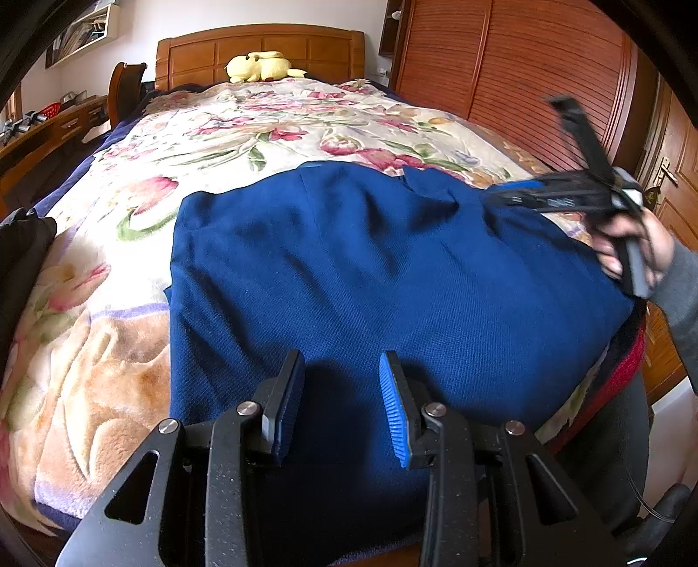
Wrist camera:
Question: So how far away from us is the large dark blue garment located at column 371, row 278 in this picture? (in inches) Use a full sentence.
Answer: In camera coordinates, the large dark blue garment located at column 371, row 278 has a depth of 7.0 in.

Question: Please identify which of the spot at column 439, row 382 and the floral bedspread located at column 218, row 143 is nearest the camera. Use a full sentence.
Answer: Comparing how far the spot at column 439, row 382 and the floral bedspread located at column 218, row 143 are from the camera, the nearer is the spot at column 439, row 382.

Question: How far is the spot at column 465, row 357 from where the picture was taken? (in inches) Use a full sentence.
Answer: The distance from the camera to the spot at column 465, row 357 is 5.2 in.

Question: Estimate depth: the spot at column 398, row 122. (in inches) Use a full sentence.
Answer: The distance from the camera to the spot at column 398, row 122 is 28.1 in.

